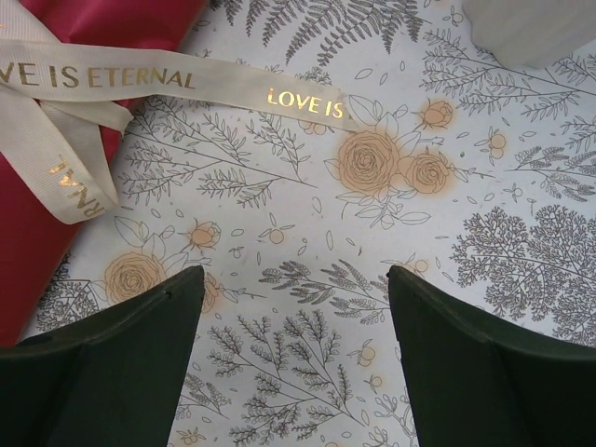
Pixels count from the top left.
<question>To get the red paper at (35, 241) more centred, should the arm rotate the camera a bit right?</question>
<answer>no</answer>
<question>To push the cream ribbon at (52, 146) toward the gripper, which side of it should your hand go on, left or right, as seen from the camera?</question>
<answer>left</answer>
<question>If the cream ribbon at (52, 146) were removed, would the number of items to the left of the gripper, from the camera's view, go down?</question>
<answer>yes</answer>
